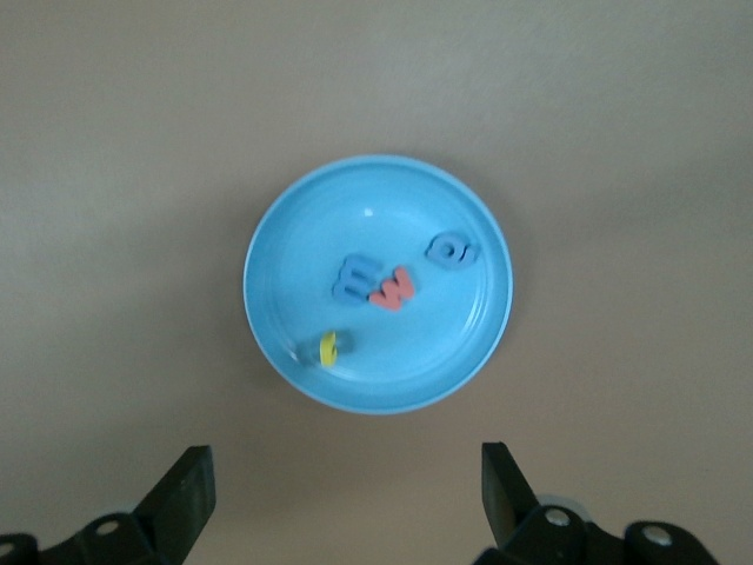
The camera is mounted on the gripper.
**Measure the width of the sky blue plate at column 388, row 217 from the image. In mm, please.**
Best guess: 197 mm.

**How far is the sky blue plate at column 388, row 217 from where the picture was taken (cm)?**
Approximately 34.1 cm.

